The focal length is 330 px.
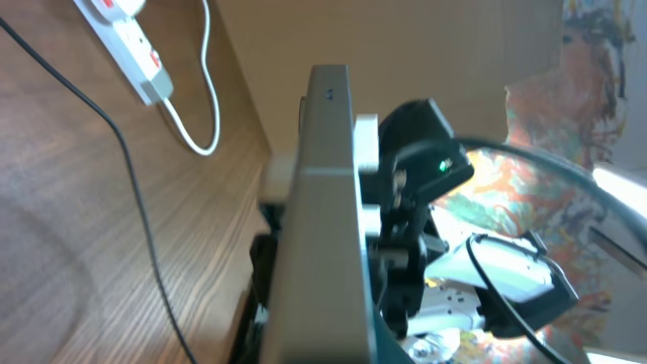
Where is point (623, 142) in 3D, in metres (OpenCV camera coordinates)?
(2.199, -0.298, 2.385)

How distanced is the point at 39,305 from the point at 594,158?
10.351 ft

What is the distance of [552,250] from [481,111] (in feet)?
8.510

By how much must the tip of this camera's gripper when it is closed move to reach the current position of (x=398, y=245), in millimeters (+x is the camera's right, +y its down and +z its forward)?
(44, 3, 96)

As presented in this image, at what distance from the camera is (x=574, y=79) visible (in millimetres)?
2208

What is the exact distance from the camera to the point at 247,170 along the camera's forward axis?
711mm

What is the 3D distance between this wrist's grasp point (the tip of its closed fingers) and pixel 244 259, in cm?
52.6

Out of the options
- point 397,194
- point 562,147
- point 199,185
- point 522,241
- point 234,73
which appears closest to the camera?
point 397,194

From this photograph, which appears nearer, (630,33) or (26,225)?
(26,225)

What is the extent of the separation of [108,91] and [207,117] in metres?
0.227

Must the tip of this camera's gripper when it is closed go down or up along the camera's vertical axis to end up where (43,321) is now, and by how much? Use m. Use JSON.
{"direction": "down", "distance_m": 0.068}

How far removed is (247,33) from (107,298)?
0.682m

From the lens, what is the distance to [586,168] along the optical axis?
2.475 m

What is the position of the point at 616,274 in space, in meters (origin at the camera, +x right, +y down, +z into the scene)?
(2.585, 0.815, 2.873)

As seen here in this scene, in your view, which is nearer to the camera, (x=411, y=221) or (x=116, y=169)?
(x=411, y=221)

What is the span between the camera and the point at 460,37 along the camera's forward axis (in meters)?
0.785

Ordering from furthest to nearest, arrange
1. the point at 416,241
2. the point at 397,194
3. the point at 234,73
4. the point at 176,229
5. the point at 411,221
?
the point at 234,73
the point at 176,229
the point at 411,221
the point at 397,194
the point at 416,241

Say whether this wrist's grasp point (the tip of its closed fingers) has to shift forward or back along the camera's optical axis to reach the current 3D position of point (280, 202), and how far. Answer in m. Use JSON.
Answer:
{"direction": "forward", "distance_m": 0.036}

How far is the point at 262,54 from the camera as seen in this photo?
814 mm

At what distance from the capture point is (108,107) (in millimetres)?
355

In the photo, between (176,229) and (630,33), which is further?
(630,33)

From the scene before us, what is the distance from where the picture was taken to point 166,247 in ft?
1.286

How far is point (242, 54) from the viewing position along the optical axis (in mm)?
816

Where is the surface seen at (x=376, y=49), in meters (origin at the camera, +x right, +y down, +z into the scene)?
(0.127, -0.325, 0.797)

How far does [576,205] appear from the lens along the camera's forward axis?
260.3 cm

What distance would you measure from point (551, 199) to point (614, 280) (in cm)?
112.5

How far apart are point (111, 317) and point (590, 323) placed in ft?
13.684
